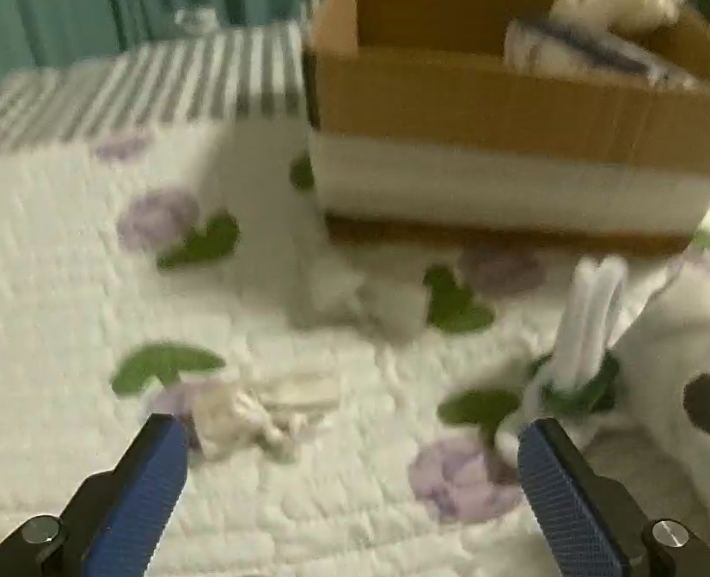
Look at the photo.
Input: Find the depth of the spot at pixel column 445, row 406. Tell me briefly.
Output: The camera is separated from the spot at pixel column 445, row 406 by 21.6 cm.
Input: Find the depth of the spot at pixel column 70, row 466. Tell me briefly.
Output: The camera is separated from the spot at pixel column 70, row 466 by 18.2 cm.
Input: Find the depth of the spot at pixel column 551, row 37. Tell me briefly.
Output: The camera is separated from the spot at pixel column 551, row 37 by 24.9 cm.
Input: Find the depth of the spot at pixel column 333, row 542. Tell me briefly.
Output: The camera is separated from the spot at pixel column 333, row 542 by 17.3 cm.
